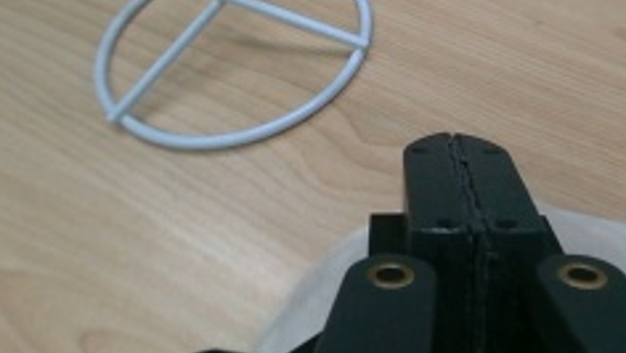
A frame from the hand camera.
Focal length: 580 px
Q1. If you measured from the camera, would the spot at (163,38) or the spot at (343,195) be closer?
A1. The spot at (343,195)

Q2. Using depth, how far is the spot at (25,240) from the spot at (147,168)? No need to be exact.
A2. 5 cm

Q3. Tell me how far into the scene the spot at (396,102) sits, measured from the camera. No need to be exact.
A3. 25 cm

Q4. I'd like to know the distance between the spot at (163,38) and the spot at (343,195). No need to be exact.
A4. 14 cm

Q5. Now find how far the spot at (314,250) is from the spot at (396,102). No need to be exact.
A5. 8 cm

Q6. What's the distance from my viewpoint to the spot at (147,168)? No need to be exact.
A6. 26 cm

